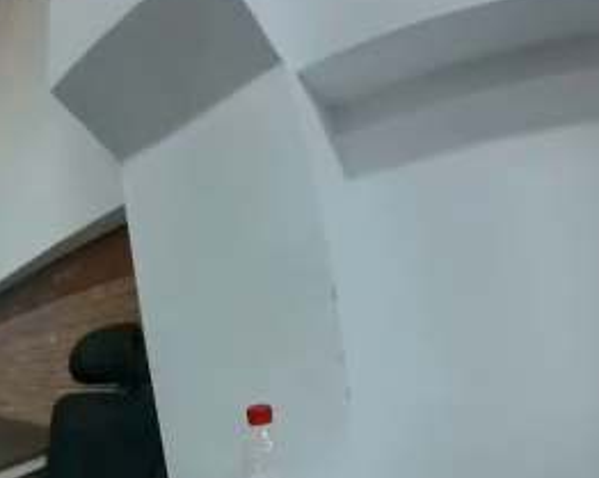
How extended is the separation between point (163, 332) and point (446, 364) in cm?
49.3

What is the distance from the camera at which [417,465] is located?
54.0 cm

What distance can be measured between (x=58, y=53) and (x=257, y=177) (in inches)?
18.66

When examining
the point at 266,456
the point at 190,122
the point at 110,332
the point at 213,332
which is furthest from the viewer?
the point at 110,332

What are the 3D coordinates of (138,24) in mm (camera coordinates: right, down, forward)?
(-226, -351, 487)

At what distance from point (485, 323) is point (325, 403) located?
0.963 ft

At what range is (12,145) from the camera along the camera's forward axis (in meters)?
1.043

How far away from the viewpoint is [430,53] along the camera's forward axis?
1.851 feet

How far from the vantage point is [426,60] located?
0.579m

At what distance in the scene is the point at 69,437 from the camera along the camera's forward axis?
27.17 inches

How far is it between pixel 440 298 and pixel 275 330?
0.282 metres

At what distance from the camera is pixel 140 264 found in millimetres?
603

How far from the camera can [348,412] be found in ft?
1.399

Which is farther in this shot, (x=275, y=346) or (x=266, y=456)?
(x=275, y=346)

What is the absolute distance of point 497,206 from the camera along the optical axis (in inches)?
21.88

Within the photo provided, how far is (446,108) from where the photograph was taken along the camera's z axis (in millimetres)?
604

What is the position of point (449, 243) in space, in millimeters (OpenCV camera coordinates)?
(244, 1, 579)

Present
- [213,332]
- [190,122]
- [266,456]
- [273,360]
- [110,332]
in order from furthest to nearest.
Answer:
1. [110,332]
2. [190,122]
3. [213,332]
4. [273,360]
5. [266,456]

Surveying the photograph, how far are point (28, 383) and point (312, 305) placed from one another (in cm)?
146.2

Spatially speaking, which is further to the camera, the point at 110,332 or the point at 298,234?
the point at 110,332

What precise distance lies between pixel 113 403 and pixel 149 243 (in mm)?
476

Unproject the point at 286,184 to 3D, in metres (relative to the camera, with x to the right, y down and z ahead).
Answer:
(-0.016, -0.076, 0.497)
